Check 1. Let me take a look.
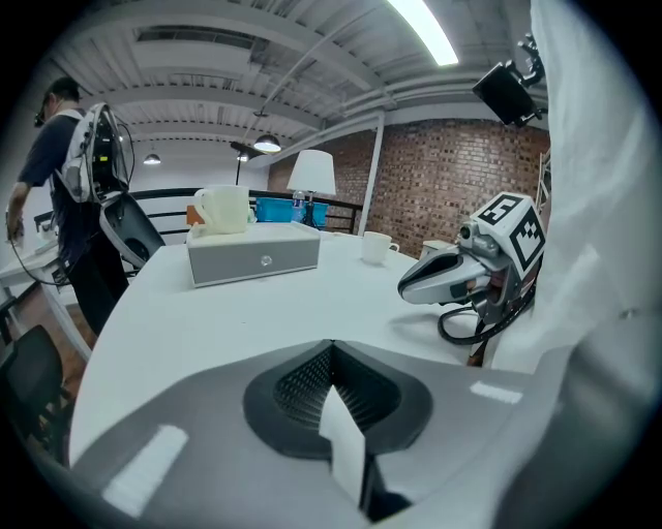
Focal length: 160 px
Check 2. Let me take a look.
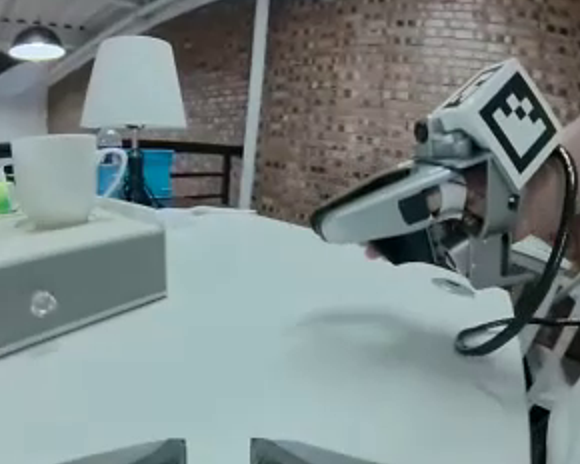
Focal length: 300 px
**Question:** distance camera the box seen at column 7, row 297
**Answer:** I'd estimate 0.14 meters.

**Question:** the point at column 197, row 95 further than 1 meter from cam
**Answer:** yes

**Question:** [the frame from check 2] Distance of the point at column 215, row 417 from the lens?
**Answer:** Maybe 0.14 meters.

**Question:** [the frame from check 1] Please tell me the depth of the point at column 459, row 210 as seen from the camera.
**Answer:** I'd say 1.50 meters.

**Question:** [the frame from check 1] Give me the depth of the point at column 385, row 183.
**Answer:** Somewhere near 2.22 meters.

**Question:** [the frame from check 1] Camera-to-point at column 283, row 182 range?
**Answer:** Looks like 4.88 meters.

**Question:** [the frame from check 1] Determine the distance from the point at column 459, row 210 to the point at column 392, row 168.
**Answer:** It's about 1.16 meters.

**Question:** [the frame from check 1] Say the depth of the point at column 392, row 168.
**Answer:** 2.08 meters, roughly.

